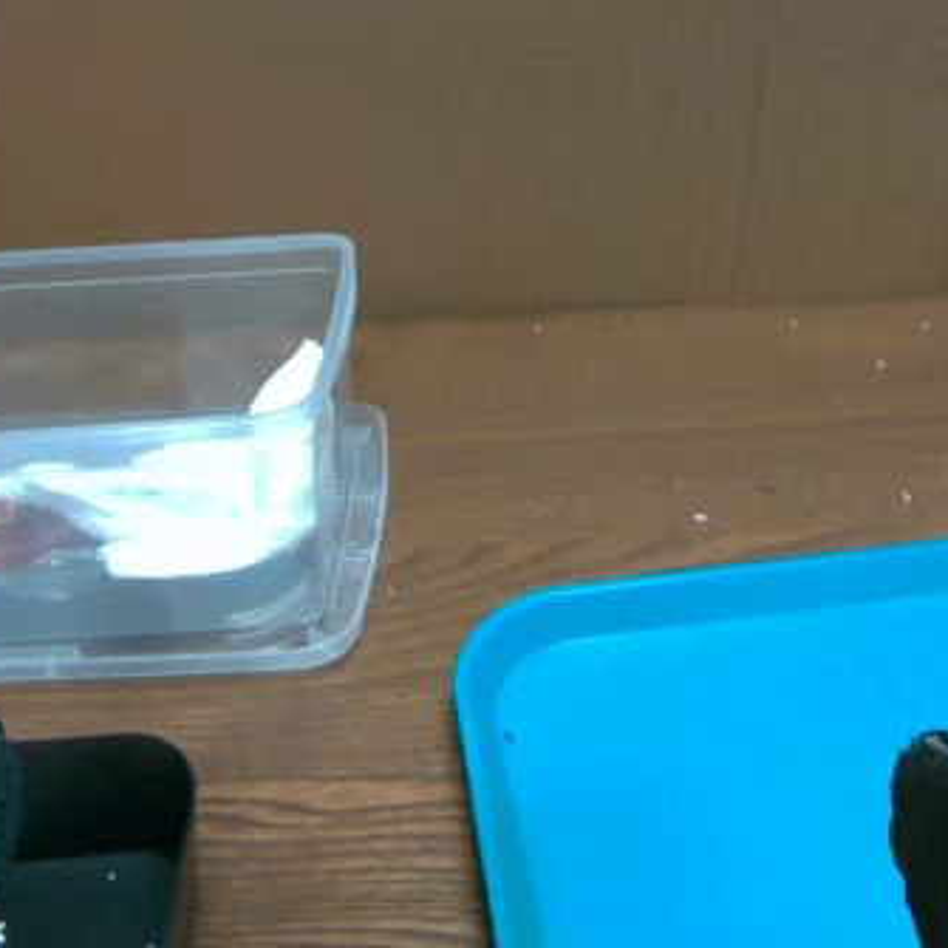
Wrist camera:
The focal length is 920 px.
Operator: What's the approach-axis offset to the black tray located at (97, 878) from the fingertips? Use cm. Reply in plain English.
Robot: Looks like 11.2cm.
Operator: Shift needed to aim at the black tray located at (97, 878), excluding any forward motion? Use cm. Reply in plain English.
Robot: 10.6cm to the left and 15.9cm down, then it's aligned.
